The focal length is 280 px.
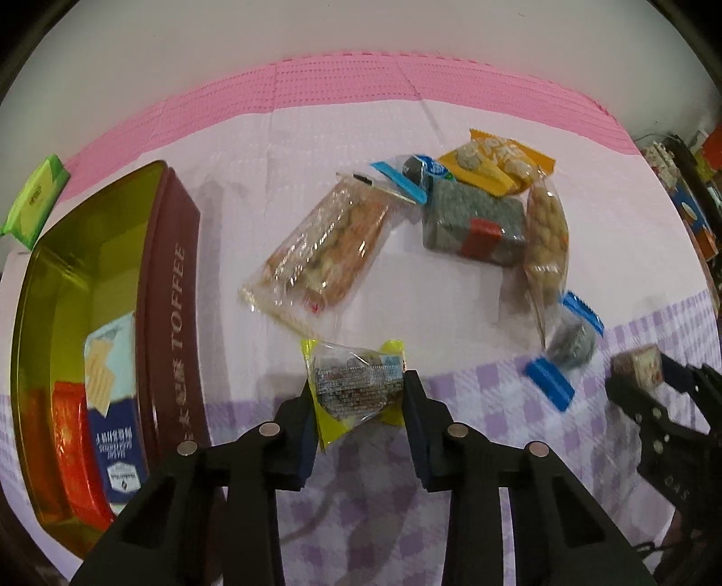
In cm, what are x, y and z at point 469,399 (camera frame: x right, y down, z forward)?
(5.4, 4.7, 12.7)

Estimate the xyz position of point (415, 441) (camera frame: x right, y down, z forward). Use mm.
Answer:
(18, 46, 84)

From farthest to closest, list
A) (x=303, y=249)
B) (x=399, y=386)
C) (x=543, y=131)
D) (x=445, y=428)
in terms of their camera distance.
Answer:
(x=543, y=131) → (x=303, y=249) → (x=399, y=386) → (x=445, y=428)

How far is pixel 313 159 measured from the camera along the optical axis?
17.8cm

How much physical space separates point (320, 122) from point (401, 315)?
17.7 centimetres

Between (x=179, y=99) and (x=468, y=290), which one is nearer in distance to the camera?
(x=468, y=290)

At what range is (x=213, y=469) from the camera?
0.061 m

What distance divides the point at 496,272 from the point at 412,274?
53mm

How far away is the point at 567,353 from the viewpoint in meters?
0.118

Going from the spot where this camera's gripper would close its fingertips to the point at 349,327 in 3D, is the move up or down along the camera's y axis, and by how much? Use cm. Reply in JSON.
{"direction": "up", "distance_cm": 2.3}

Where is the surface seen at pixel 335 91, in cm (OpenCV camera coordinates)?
(-2.6, -21.4, 21.8)

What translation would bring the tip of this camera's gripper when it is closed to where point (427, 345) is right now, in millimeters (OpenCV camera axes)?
(33, -14, 5)

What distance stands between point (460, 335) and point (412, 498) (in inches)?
3.41

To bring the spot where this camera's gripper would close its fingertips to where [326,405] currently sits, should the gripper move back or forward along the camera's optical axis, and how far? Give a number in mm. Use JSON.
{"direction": "back", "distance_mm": 27}

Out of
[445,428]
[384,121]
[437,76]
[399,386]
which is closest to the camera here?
[445,428]

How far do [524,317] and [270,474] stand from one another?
149 mm

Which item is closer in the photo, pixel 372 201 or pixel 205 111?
pixel 372 201

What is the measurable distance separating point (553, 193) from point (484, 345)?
102 millimetres

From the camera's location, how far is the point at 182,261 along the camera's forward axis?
0.417 feet

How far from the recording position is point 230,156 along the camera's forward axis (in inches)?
7.09

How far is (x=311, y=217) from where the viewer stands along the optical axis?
14.3 centimetres

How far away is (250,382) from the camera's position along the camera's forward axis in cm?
12.5

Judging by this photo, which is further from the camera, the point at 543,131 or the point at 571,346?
the point at 543,131

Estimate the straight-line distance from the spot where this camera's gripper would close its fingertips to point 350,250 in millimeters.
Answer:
62

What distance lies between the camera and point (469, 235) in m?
0.137

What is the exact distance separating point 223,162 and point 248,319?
13.5 centimetres

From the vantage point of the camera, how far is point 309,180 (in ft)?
0.558
